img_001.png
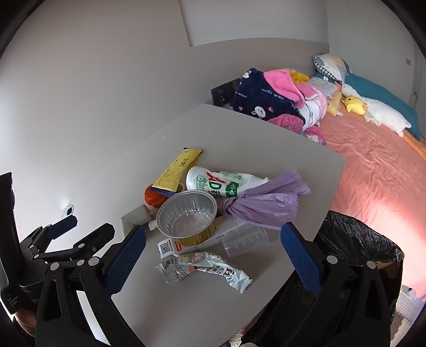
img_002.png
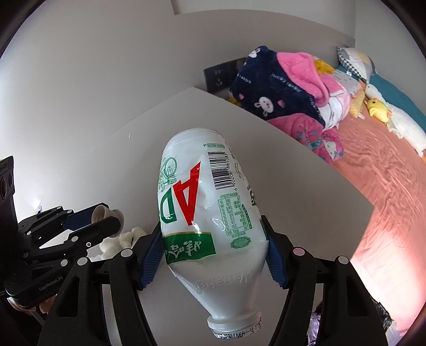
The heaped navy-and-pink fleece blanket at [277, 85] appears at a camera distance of thirty-three centimetres.
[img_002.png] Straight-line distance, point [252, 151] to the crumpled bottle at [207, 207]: seventeen centimetres.
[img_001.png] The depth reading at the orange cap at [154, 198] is twenty-seven centimetres.
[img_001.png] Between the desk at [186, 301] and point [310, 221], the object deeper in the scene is point [310, 221].
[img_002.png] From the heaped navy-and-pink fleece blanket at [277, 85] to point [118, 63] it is thirty-seven centimetres.
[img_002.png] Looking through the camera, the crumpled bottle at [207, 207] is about ten centimetres away.
